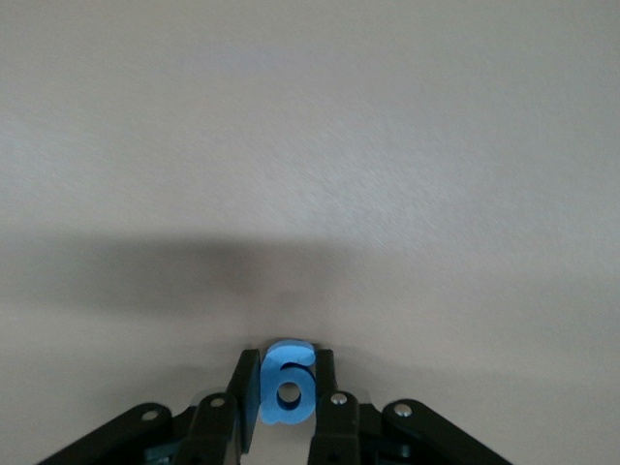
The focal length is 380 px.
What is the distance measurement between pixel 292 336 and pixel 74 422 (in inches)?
3.86

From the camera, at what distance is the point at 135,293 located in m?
0.157

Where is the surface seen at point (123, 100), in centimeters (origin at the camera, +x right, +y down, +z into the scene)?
(-7.8, -5.6, 15.4)

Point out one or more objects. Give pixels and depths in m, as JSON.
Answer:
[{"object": "blue letter", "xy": [287, 383], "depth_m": 0.158}]

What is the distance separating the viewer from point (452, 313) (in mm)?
164

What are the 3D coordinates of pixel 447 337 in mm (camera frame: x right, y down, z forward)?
(59, 46, 165)

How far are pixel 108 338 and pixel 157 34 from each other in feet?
0.423

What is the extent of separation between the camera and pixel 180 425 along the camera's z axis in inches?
4.44

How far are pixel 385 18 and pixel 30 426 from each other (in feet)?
0.746

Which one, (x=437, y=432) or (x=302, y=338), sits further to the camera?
(x=302, y=338)

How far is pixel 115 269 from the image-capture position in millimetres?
156

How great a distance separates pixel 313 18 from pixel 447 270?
0.402ft

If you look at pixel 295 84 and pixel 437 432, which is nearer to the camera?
pixel 437 432

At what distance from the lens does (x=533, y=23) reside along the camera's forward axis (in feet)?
0.536

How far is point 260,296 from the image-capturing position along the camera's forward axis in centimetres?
16.0

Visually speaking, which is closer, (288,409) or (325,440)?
(325,440)

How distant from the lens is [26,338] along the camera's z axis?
154mm

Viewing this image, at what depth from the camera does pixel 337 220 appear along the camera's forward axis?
0.528 ft
